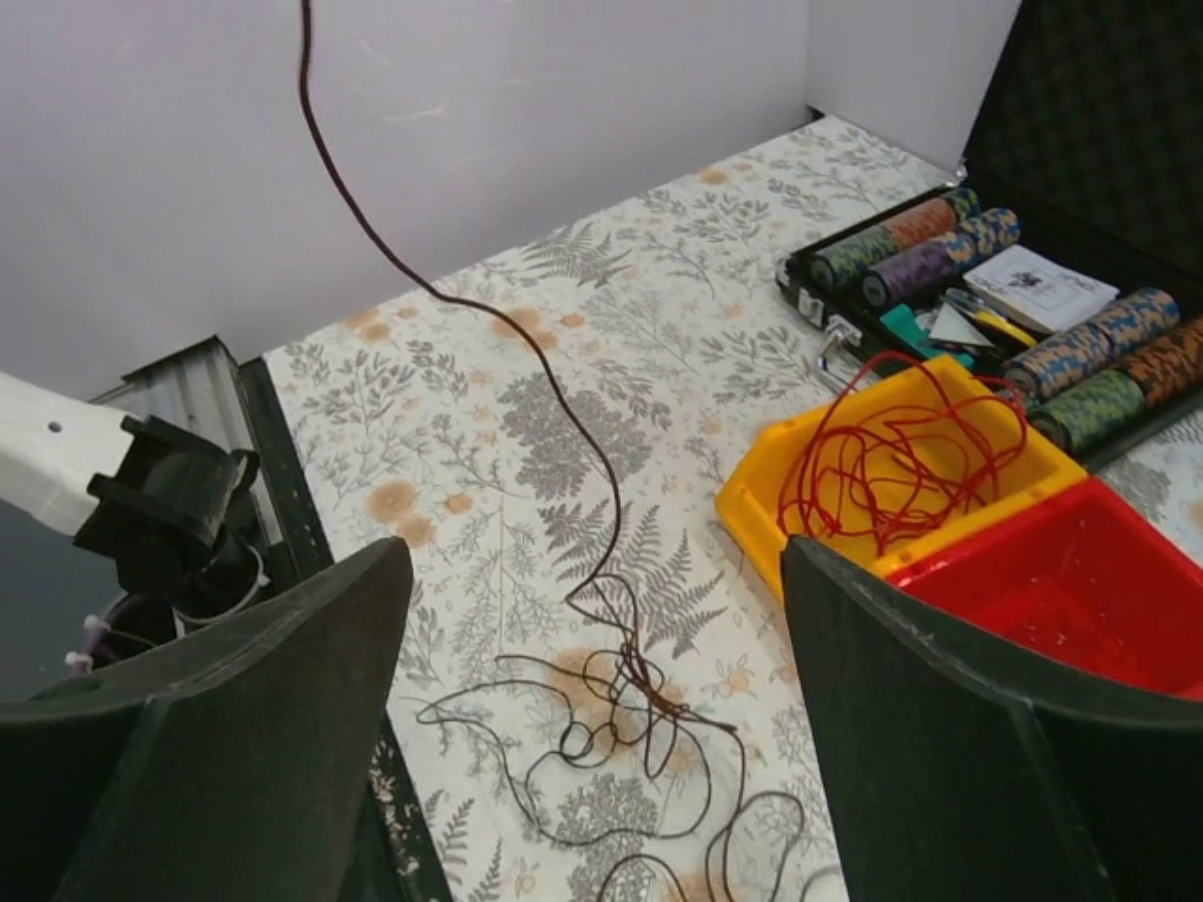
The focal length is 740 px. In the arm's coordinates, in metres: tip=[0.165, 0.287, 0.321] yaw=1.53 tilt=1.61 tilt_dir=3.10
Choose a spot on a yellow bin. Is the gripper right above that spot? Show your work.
Yellow bin: at (1042, 470)
Going straight down, the gripper lands at: (685, 897)
Gap right in the picture ≈ 0.227 m
Gap up in the picture ≈ 0.200 m
Picture right, in the arm's axes = (cos(yaw), sin(yaw)) = (cos(1.53), sin(1.53)) = (0.041, 0.999)
Picture up, in the arm's axes = (-sin(yaw), cos(yaw)) = (-0.999, 0.041)
Move = gap right × picture right + gap up × picture up = 0.227 × (0.041, 0.999) + 0.200 × (-0.999, 0.041) = (-0.190, 0.235) m
Target = tip + move = (0.165, 0.287) + (-0.190, 0.235) = (-0.025, 0.522) m
Length of the move = √((-0.190)² + 0.235²) = 0.302 m
Lined up (within 0.02 m)? 0.302 ≥ 0.02, so no
